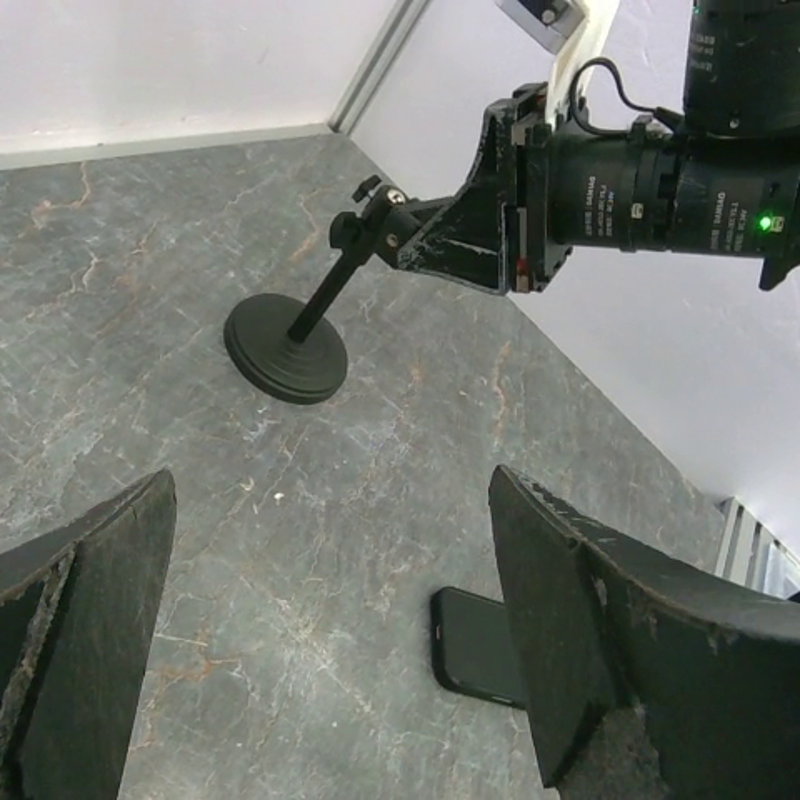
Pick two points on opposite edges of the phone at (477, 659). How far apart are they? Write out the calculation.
Actual size ≈ 7.3 cm
Edge pixels: (475, 596), (479, 698)
Size in pixels = √((479 − 475)² + (698 − 596)²) = 102 px
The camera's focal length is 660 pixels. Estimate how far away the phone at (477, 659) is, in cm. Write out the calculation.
Depth = focal length × actual size ÷ size in pixels = 660 × 7.3 ÷ 102 = 47.2 cm
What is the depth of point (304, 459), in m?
0.51
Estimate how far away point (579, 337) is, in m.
0.85
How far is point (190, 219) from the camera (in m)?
0.61
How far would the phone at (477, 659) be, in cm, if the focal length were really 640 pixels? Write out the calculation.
Depth = focal length × actual size ÷ size in pixels = 640 × 7.3 ÷ 102 = 45.8 cm
